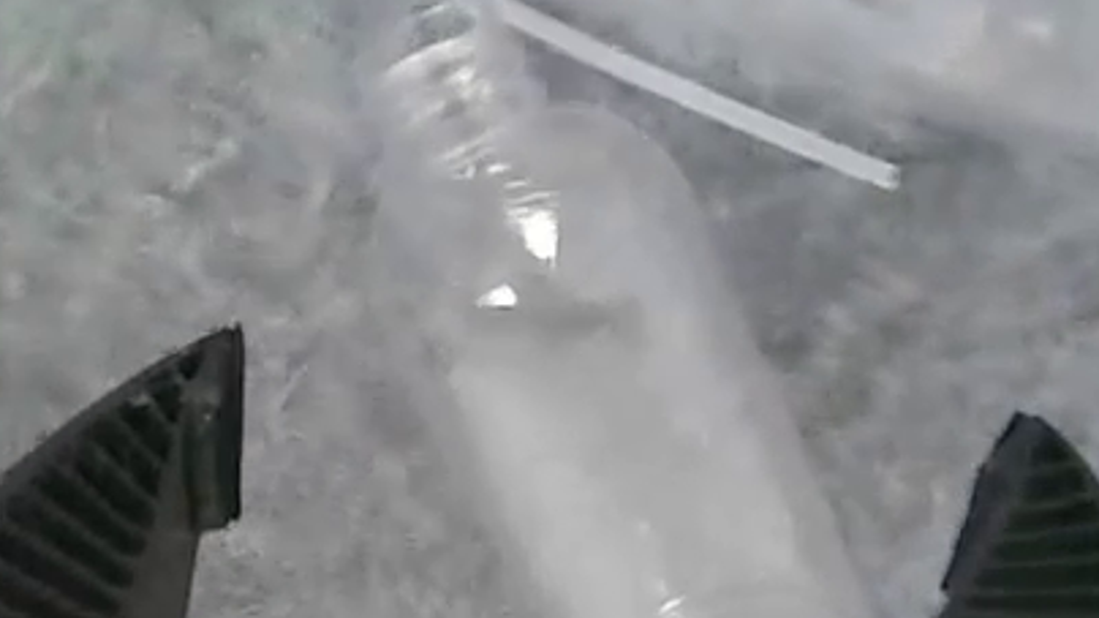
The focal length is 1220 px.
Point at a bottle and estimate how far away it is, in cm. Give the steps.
Position in the image: (613, 423)
Opposite edges: (464, 473), (752, 343)
Apparent size = sqrt((752 - 464)**2 + (473 - 343)**2) = 316 px
Physical size ~ 4.8 cm
Distance from the camera = focal length * physical size / apparent size = 1220 * 4.8 / 316 = 18.5 cm
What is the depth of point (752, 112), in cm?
17.3
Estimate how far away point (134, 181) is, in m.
0.172
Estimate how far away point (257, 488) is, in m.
0.192
